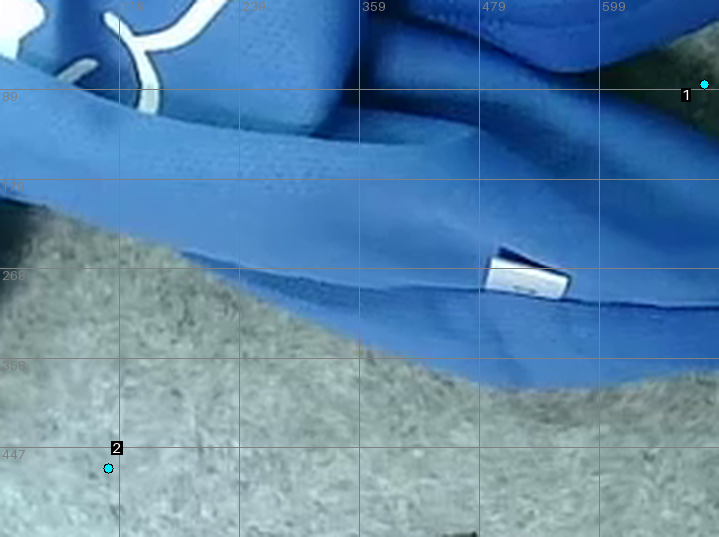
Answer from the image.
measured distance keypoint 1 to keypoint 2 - 15.2 cm
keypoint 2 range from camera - 27.6 cm
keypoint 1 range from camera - 22.8 cm
